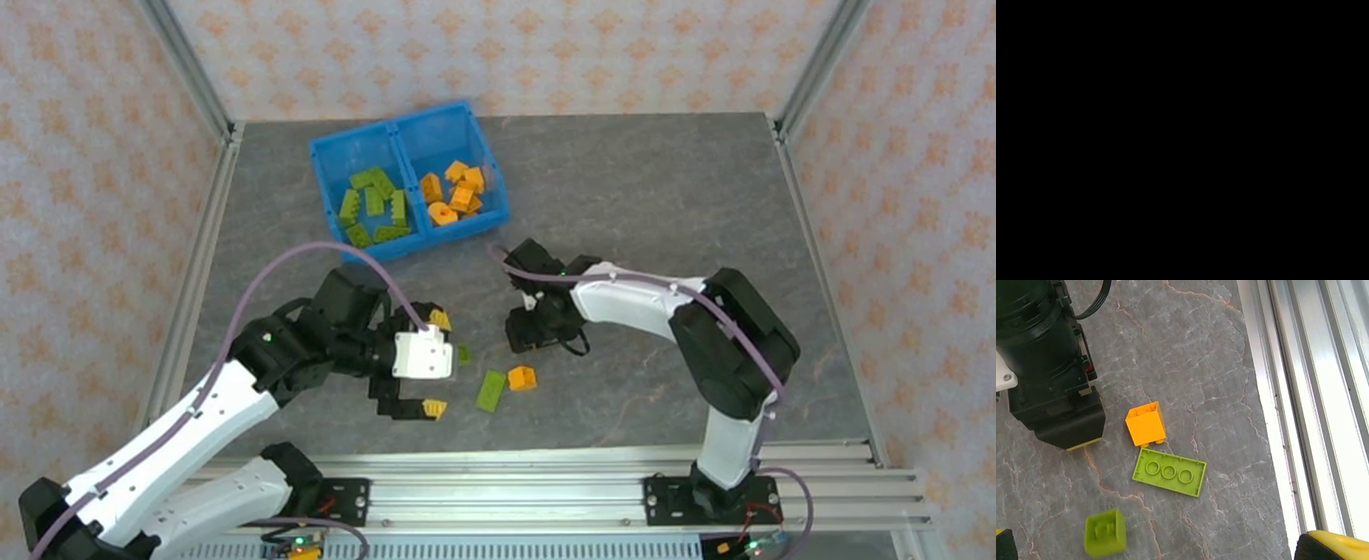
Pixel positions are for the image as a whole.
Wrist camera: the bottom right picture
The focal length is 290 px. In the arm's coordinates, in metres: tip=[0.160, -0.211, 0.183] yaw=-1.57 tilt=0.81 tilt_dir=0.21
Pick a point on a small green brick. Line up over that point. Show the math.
Small green brick: pixel (1104, 532)
Where the gripper would land: (1203, 538)
Offset right in the picture ~ -0.082 m
Offset up in the picture ~ 0.006 m
Picture right, in the arm's axes = (cos(yaw), sin(yaw)) = (cos(-1.57), sin(-1.57)) = (0.001, -1.000)
Picture up, in the arm's axes = (-sin(yaw), cos(yaw)) = (1.000, 0.001)
Move = offset right * picture right + offset up * picture up = -0.082 * (0.001, -1.000) + 0.006 * (1.000, 0.001) = (0.006, 0.082) m
Goal = tip + move = (0.160, -0.211) + (0.006, 0.082) = (0.166, -0.129) m
Distance to move = sqrt(0.006**2 + 0.082**2) = 0.082 m
Lined up already (within 0.02 m)? 0.082 >= 0.02, so no
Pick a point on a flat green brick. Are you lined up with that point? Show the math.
Flat green brick: pixel (1169, 472)
Where the gripper would land: (1203, 538)
Offset right in the picture ~ -0.026 m
Offset up in the picture ~ 0.058 m
Picture right, in the arm's axes = (cos(yaw), sin(yaw)) = (cos(-1.57), sin(-1.57)) = (0.001, -1.000)
Picture up, in the arm's axes = (-sin(yaw), cos(yaw)) = (1.000, 0.001)
Move = offset right * picture right + offset up * picture up = -0.026 * (0.001, -1.000) + 0.058 * (1.000, 0.001) = (0.058, 0.026) m
Goal = tip + move = (0.160, -0.211) + (0.058, 0.026) = (0.218, -0.185) m
Distance to move = sqrt(0.058**2 + 0.026**2) = 0.064 m
Lined up (within 0.02 m)? 0.064 >= 0.02, so no
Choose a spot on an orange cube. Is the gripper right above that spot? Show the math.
Orange cube: pixel (1146, 424)
Where the gripper would land: (1203, 538)
Offset right in the picture ~ -0.044 m
Offset up in the picture ~ 0.102 m
Picture right, in the arm's axes = (cos(yaw), sin(yaw)) = (cos(-1.57), sin(-1.57)) = (0.001, -1.000)
Picture up, in the arm's axes = (-sin(yaw), cos(yaw)) = (1.000, 0.001)
Move = offset right * picture right + offset up * picture up = -0.044 * (0.001, -1.000) + 0.102 * (1.000, 0.001) = (0.102, 0.044) m
Goal = tip + move = (0.160, -0.211) + (0.102, 0.044) = (0.262, -0.167) m
Distance to move = sqrt(0.102**2 + 0.044**2) = 0.111 m
Lined up (within 0.02 m)? 0.111 >= 0.02, so no
